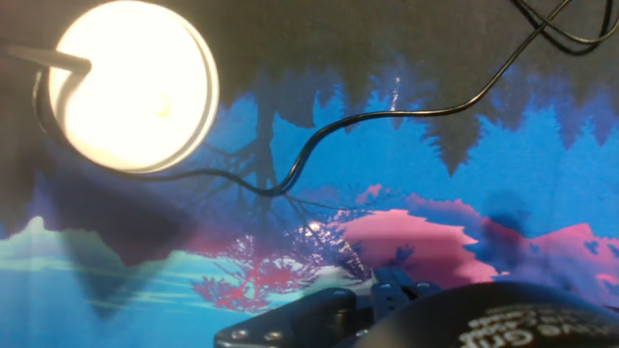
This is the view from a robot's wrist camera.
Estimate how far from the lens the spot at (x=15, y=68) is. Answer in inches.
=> Around 15.7 inches.
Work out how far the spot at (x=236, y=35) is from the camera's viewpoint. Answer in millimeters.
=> Around 372 millimeters.
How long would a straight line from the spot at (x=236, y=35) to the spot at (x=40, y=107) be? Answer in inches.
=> Around 7.6 inches.
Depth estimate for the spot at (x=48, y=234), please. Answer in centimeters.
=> Around 40.2 centimeters.
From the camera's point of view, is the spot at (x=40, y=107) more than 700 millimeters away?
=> No.
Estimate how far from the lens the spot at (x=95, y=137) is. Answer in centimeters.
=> Around 36.3 centimeters.
